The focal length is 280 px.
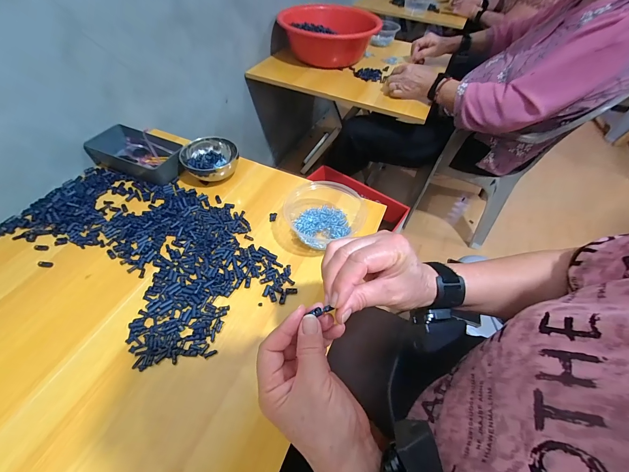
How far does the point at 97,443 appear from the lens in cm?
30.8

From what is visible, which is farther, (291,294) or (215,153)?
(215,153)

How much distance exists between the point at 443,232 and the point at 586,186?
3.196ft

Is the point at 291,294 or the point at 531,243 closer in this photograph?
the point at 291,294

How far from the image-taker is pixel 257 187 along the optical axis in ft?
1.903

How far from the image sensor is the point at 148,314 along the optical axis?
0.395 metres

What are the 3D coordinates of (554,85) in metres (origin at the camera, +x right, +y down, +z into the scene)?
(0.525, -0.329, 0.607)

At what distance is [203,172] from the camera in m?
0.527

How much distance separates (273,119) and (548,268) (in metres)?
1.349

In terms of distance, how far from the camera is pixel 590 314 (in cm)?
21.3

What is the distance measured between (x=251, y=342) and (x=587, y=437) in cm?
33.2

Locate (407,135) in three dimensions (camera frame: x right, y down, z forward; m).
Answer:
(0.279, -0.304, 0.837)

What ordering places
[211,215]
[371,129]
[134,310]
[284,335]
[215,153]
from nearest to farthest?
[284,335] < [134,310] < [211,215] < [215,153] < [371,129]

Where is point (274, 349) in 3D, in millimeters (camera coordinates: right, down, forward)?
(-35, 101, 246)

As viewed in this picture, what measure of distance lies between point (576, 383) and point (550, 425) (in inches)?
1.37

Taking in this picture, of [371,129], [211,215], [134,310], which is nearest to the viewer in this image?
[134,310]

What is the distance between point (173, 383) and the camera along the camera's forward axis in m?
0.347

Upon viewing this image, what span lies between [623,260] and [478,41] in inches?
39.42

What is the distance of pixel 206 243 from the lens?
47.1 centimetres

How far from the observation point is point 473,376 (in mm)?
280

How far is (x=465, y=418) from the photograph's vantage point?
268 mm

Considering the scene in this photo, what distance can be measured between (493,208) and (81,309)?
1.151 metres

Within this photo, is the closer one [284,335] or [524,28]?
[284,335]
